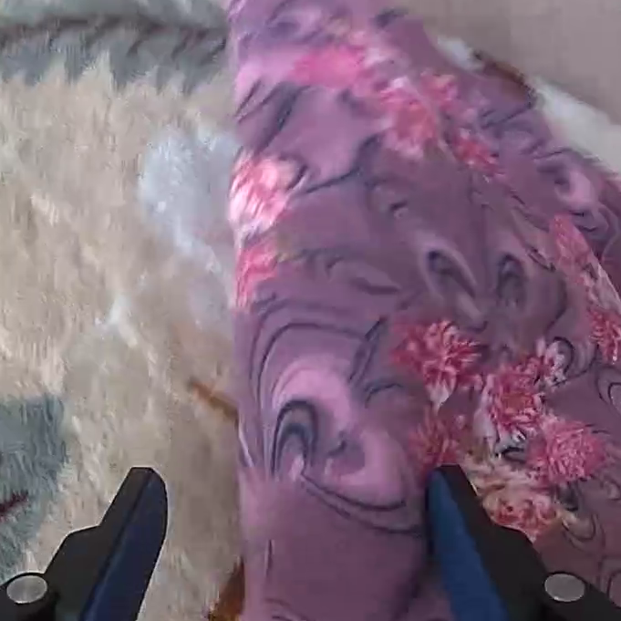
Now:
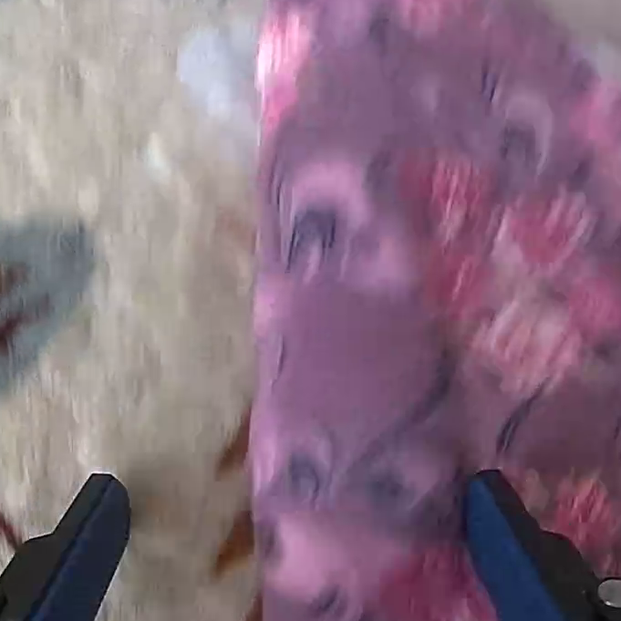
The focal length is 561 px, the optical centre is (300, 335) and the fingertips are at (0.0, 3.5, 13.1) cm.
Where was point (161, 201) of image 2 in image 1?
[129, 366]
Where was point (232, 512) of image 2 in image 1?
out of view
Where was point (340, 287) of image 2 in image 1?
[326, 489]
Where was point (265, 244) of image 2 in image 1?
[248, 434]
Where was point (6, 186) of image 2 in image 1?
out of view
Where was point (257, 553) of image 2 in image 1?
out of view
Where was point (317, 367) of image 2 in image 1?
[305, 569]
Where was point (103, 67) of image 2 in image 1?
[57, 191]
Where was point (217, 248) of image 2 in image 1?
[191, 421]
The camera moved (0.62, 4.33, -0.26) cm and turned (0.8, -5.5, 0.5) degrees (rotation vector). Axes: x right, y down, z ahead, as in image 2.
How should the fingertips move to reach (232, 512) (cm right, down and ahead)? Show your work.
Match in image 1: out of view, so can't triangulate
Depth ~ 11.5 cm
Right of the camera ~ -1.4 cm
Down from the camera ~ 3.8 cm
From the fingertips = (right, down, depth) - fingertips = (-1.4, 3.8, 11.5) - (0.0, 3.5, 13.1) = (-1.4, 0.3, -1.6) cm
Between the fingers? yes
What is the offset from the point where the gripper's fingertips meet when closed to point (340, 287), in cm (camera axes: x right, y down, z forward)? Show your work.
Match in image 1: (326, 489)
Lens distortion: small
Without the rotation = (326, 489) rotated by (-0.8, 5.5, -0.5) degrees = (382, 498)
Disparity in y = 498 - 287 = 211 px
Pixels from centre = 498 - 335 = 163 px
Depth = (focal length * move down - pixels from centre * move ahead) / disparity = (561 * 4.33 - 163 * (-0.26)) / 211 = (2429.13 - (-42.38)) / 211 = 2471.51 / 211 = 11.7 cm
Right of the camera = (x - centre x) * depth / focal length = (340 - 300) * 11.7 / 561 = 0.8 cm
Down from the camera = (y - centre y) * depth / focal length = (287 - 335) * 11.7 / 561 = -1.0 cm
From the fingertips = (right, down, depth) - fingertips = (0.8, -1.0, 11.7) - (0.0, 3.5, 13.1) = (0.8, -4.5, -1.4) cm
Between the fingers? no
